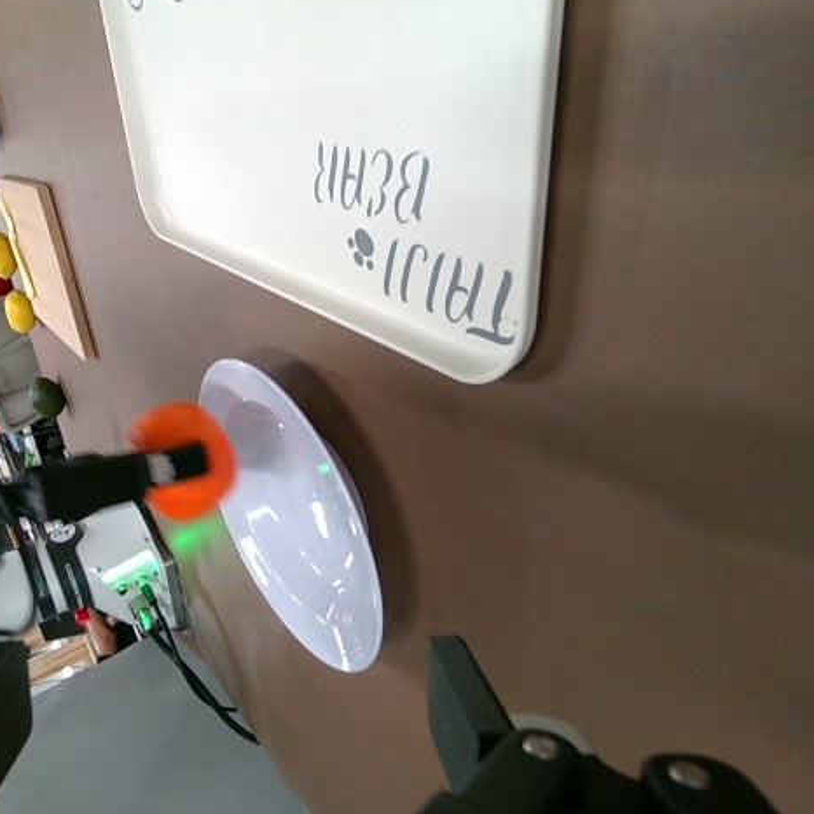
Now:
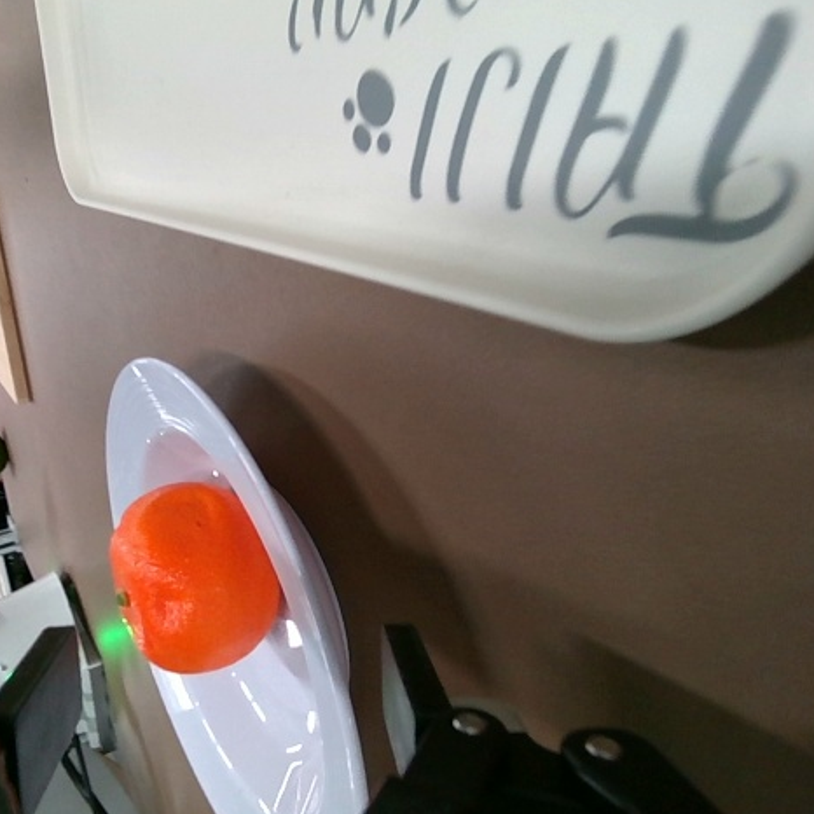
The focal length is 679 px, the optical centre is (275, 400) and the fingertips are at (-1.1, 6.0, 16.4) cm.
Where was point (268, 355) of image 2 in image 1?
[309, 356]
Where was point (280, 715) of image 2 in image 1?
[327, 563]
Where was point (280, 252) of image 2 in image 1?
[316, 311]
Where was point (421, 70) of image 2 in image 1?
[385, 239]
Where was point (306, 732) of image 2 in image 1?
[345, 569]
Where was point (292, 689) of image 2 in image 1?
[334, 546]
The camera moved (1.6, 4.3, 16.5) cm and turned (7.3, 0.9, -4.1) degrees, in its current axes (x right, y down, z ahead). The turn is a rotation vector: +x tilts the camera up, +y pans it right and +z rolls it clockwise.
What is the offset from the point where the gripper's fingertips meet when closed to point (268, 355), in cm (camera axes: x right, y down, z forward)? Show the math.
In image 1: (309, 356)
Lens distortion: small
Corrected for the turn = (309, 356) rotated by (-7.3, -0.9, 4.1) degrees = (298, 445)
Parallax in y = 445 - 355 = 90 px
Pixels from centre = 445 - 400 = 45 px
Depth = (focal length * move down - pixels from centre * move ahead) / parallax = (679 * 4.3 - 45 * 16.5) / 90 = (2919.7 - 742.5) / 90 = 2177.2 / 90 = 24.2 cm
Right of the camera = (x - centre x) * depth / focal length = (268 - 275) * 24.2 / 679 = -0.2 cm
Down from the camera = (y - centre y) * depth / focal length = (355 - 400) * 24.2 / 679 = -1.6 cm
From the fingertips = (right, down, depth) - fingertips = (-0.2, -1.6, 24.2) - (-1.1, 6.0, 16.4) = (0.9, -7.6, 7.8) cm
Would closing now pinch that exact spot? no
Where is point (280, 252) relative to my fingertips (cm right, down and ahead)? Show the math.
In image 1: (316, 311)
Lens distortion: small
Corrected for the turn = (316, 311) rotated by (-7.3, -0.9, 4.1) degrees = (308, 401)
Parallax in y = 401 - 252 = 149 px
Pixels from centre = 401 - 400 = 1 px
Depth = (focal length * move down - pixels from centre * move ahead) / parallax = (679 * 4.3 - 1 * 16.5) / 149 = (2919.7 - 16.5) / 149 = 2903.2 / 149 = 19.5 cm
Right of the camera = (x - centre x) * depth / focal length = (280 - 275) * 19.5 / 679 = 0.1 cm
Down from the camera = (y - centre y) * depth / focal length = (252 - 400) * 19.5 / 679 = -4.3 cm
From the fingertips = (right, down, depth) - fingertips = (0.1, -4.3, 19.5) - (-1.1, 6.0, 16.4) = (1.2, -10.3, 3.1) cm
Would closing now pinch that exact spot? no
